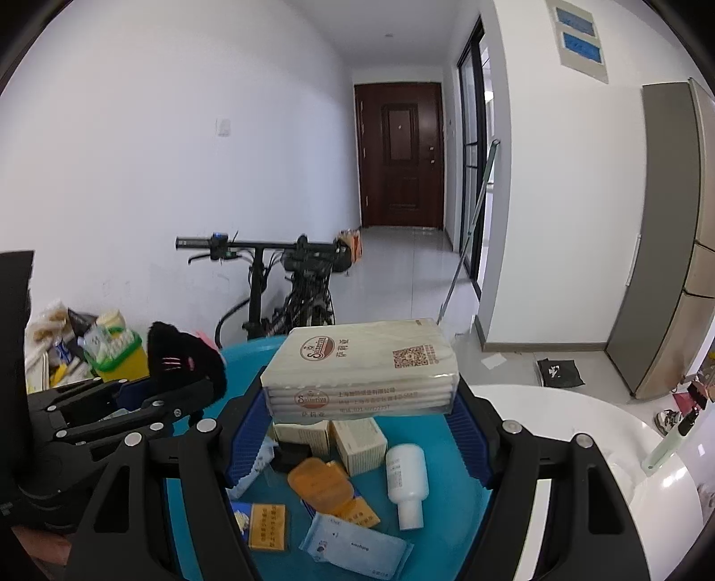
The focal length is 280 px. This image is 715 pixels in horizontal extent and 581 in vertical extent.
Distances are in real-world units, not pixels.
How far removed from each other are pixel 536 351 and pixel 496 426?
1770 millimetres

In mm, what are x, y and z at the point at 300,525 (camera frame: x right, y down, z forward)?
(-54, 217, 193)

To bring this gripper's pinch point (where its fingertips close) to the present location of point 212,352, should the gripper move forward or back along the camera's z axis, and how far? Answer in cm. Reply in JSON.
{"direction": "forward", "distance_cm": 3.6}

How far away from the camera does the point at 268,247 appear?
764 mm

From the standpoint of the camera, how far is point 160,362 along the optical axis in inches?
5.18

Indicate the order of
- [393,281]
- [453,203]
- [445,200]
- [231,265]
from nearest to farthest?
[231,265] < [393,281] < [453,203] < [445,200]

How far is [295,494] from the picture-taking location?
22.7 cm

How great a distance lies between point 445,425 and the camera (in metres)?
0.227

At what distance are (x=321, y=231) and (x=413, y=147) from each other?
6.783ft

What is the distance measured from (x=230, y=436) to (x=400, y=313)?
1.929m

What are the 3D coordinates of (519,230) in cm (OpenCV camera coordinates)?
(79.4, -33.4, 114.1)

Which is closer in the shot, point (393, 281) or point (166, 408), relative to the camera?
point (166, 408)

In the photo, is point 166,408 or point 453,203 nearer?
point 166,408

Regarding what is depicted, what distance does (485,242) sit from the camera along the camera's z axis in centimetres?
223.6

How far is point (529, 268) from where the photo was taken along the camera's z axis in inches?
47.86

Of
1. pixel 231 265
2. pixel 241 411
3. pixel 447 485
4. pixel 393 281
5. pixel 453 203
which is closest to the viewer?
pixel 241 411

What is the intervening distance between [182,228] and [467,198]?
8.348 ft

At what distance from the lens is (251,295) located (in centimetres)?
79.5

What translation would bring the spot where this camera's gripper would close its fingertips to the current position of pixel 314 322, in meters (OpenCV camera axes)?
(-0.226, 0.092, 1.334)

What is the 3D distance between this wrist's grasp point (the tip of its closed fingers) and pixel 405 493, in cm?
16.5

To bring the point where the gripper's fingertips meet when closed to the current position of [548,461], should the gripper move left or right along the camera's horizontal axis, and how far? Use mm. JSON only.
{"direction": "right", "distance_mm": 56}

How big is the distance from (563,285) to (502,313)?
0.407 m

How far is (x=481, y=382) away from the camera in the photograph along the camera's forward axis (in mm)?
1295

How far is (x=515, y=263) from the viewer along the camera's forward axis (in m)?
1.225

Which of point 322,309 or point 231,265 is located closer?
point 231,265

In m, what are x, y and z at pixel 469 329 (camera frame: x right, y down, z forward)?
(0.756, 0.202, 1.724)

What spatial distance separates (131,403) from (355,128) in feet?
12.879
